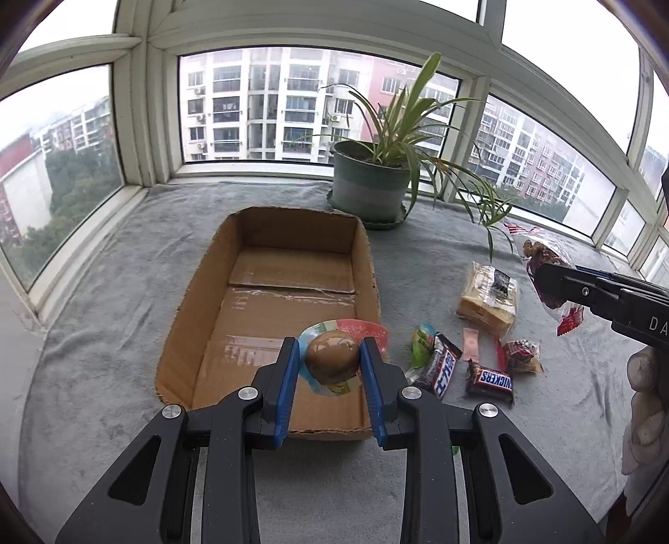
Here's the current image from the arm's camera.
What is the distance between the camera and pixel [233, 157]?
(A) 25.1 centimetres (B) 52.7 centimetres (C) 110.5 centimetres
B

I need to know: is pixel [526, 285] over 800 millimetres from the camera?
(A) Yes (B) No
B

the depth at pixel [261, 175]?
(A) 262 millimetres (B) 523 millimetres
B

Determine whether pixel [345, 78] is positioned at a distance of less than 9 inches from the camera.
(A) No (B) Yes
A

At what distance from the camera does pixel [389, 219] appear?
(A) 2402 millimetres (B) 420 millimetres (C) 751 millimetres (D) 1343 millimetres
B

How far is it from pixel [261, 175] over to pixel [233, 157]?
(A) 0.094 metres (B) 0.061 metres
A

